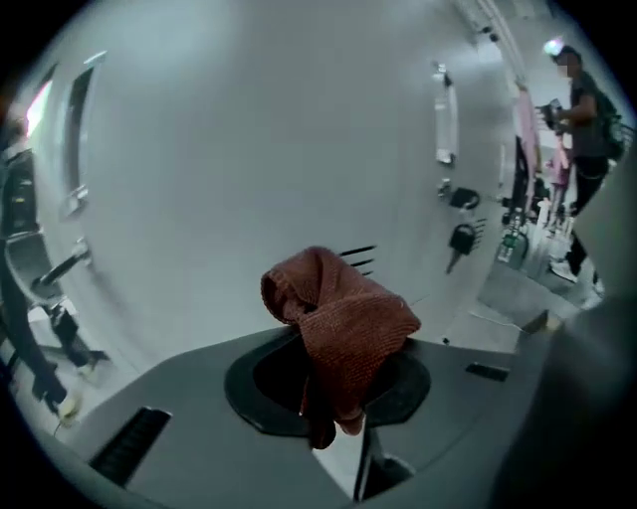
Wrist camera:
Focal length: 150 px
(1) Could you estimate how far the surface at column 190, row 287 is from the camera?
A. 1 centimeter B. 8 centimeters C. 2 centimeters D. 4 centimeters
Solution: B.
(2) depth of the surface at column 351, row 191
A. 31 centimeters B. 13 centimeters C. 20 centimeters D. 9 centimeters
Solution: D.
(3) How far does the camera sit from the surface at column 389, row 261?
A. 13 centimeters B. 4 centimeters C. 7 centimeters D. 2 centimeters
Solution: A.
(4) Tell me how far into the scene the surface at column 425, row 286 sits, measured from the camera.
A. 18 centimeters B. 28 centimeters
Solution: A.
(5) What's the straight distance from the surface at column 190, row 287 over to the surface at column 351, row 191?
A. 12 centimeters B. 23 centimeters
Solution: A.
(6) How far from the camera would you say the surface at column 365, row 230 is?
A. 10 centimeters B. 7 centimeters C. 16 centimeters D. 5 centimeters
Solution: A.
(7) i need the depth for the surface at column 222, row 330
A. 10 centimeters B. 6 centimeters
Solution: A.
